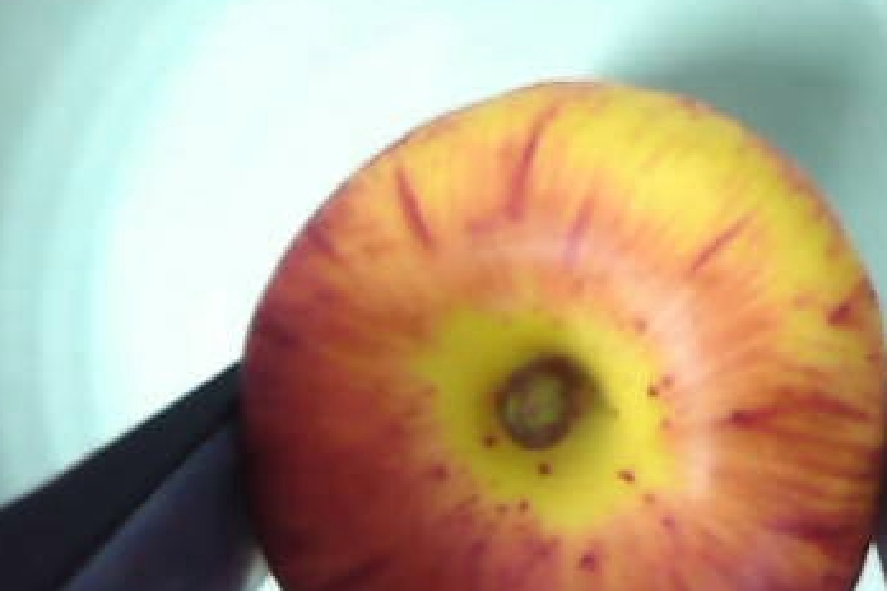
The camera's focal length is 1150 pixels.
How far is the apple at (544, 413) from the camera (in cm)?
11.3
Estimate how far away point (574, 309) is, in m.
0.107
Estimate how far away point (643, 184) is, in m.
0.108
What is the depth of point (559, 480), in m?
0.106
